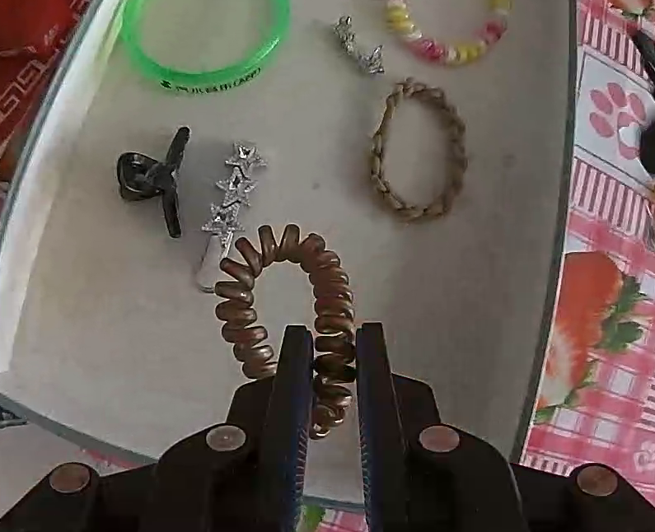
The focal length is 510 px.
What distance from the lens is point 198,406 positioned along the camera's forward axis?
193 mm

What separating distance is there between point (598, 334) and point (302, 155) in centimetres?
16.8

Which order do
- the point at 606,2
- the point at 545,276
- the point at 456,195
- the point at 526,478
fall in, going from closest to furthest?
1. the point at 526,478
2. the point at 545,276
3. the point at 456,195
4. the point at 606,2

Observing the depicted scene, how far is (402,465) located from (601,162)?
0.222 metres

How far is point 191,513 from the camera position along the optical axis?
0.065 metres

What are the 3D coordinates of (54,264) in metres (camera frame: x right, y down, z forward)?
(-0.114, 0.002, 0.191)

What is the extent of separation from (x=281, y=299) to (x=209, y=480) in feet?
0.431

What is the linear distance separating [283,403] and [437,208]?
0.457 feet

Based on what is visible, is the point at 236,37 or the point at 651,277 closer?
the point at 236,37

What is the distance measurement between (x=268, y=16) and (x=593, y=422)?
254 mm

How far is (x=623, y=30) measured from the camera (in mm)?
250

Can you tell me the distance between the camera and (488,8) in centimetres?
23.0

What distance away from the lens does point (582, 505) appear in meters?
0.065

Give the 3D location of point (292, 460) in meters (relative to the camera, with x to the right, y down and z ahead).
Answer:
(-0.006, 0.033, 0.081)

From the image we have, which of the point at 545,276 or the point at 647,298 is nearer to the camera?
the point at 545,276

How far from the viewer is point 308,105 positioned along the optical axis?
21.1cm

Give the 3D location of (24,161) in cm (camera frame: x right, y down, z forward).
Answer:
(-11.4, -3.6, 16.4)

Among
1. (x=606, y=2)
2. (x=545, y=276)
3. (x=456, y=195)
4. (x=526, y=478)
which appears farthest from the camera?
(x=606, y=2)

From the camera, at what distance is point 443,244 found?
0.214m

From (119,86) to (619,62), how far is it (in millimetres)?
273

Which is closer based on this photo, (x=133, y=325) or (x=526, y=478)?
(x=526, y=478)

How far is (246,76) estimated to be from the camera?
0.668ft

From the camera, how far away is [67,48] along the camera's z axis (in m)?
0.169
